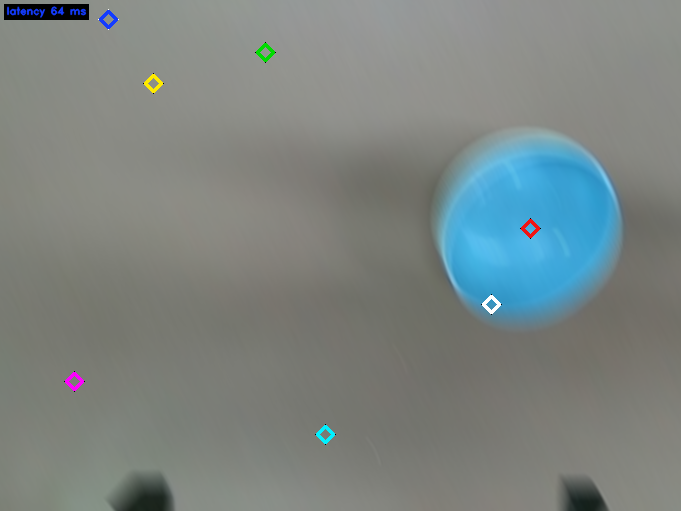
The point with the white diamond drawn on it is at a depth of 498 millimetres.
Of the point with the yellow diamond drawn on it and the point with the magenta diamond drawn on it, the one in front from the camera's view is the point with the yellow diamond drawn on it.
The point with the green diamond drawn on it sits 499 millimetres from the camera.
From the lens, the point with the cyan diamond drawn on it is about 615 millimetres away.
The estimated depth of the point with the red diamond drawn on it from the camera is 522 millimetres.
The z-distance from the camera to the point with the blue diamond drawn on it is 495 millimetres.
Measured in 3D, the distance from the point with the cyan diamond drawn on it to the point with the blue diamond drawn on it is 387 millimetres.
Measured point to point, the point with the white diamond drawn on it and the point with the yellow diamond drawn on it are 303 millimetres apart.
